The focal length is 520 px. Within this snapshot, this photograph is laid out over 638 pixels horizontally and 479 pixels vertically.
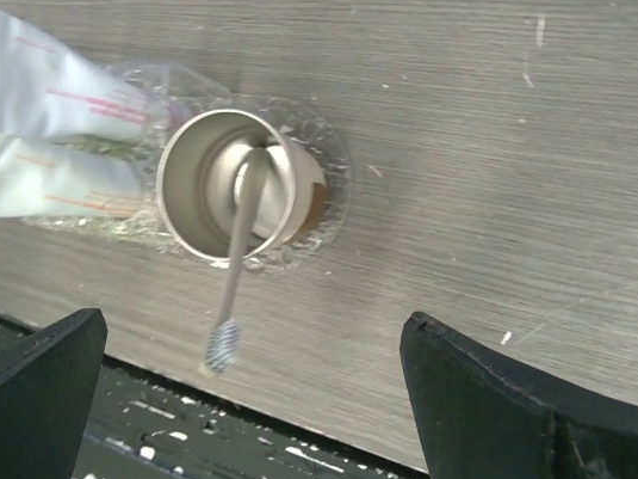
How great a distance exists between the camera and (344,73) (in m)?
0.33

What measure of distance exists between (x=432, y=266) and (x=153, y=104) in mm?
186

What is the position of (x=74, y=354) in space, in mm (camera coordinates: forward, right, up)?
(120, -60, -28)

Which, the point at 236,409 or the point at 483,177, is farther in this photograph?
the point at 236,409

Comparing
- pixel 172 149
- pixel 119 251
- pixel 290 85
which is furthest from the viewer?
pixel 119 251

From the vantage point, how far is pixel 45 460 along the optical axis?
0.10 m

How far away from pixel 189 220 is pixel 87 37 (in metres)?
0.20

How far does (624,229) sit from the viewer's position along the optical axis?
0.29 metres

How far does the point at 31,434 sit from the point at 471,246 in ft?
0.86

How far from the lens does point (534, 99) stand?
30.1 centimetres

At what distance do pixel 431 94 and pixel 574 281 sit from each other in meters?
0.13

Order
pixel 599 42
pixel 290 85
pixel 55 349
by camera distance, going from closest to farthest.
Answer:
pixel 55 349 < pixel 599 42 < pixel 290 85

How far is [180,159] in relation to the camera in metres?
0.28

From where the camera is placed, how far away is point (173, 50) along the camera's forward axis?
362mm

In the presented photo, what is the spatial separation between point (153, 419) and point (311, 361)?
0.458 feet

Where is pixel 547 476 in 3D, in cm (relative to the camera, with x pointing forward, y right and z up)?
(7.8, 3.3, -3.4)

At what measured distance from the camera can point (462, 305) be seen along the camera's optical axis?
12.42 inches

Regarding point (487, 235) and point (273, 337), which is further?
point (273, 337)

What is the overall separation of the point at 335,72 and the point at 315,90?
16 millimetres

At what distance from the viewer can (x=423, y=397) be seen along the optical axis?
0.433ft

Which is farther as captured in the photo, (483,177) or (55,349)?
(483,177)

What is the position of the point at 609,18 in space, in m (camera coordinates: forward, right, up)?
(0.291, 0.150, 0.115)

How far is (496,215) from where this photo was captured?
0.31 meters
